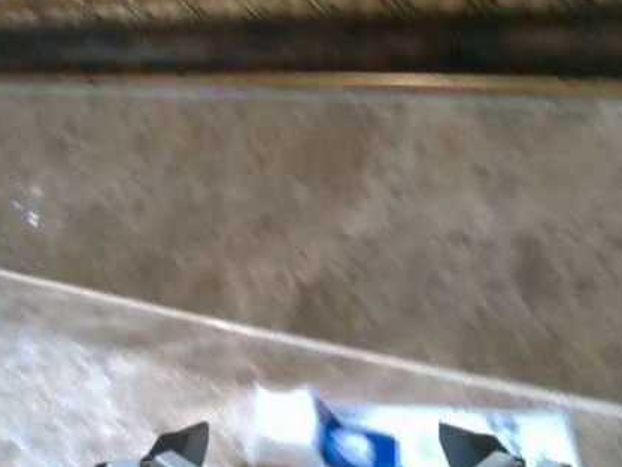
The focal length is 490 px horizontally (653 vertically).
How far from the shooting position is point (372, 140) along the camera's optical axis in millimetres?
278

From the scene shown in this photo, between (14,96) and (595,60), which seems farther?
(14,96)

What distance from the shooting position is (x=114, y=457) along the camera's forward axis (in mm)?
246

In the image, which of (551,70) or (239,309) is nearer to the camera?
(551,70)

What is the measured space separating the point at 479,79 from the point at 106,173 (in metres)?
0.26

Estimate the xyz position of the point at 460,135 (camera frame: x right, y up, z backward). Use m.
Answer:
(0.078, 0.038, -0.259)

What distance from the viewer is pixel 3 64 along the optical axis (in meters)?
0.38

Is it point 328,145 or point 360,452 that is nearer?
point 360,452

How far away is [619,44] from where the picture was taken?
0.22 m

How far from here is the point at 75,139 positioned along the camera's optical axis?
0.36 m

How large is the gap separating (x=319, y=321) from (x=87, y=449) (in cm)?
14.8

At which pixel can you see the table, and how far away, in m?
(44, 403), 0.282 m

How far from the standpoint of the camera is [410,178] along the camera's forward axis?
0.896 ft

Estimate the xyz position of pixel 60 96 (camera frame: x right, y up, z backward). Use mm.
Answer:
(-187, 76, -359)

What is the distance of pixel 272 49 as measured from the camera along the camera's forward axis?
0.29 metres

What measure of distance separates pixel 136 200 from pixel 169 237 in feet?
0.11

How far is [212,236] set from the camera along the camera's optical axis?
0.33 meters

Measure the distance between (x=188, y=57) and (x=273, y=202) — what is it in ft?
0.29
